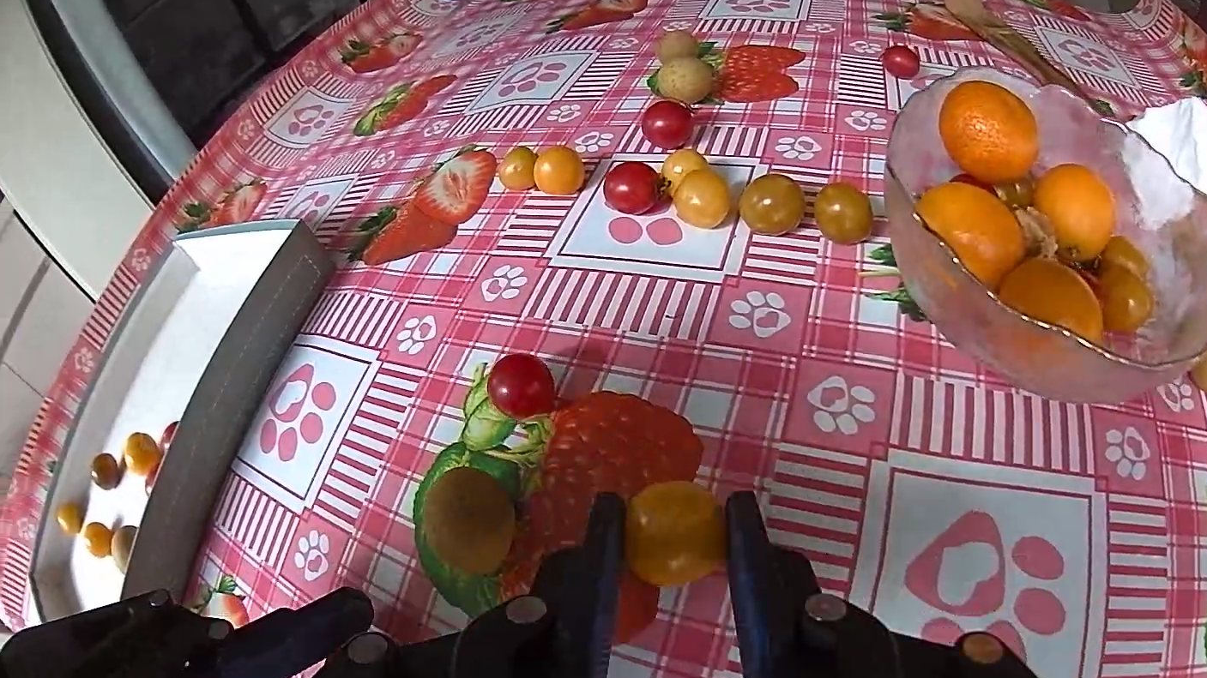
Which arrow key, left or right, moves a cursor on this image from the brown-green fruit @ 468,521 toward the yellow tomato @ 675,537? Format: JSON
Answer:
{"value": "right"}
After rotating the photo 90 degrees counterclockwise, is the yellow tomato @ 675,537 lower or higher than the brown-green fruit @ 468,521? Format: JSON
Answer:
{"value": "higher"}
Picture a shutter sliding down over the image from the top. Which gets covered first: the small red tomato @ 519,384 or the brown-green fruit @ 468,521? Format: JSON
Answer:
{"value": "the small red tomato"}
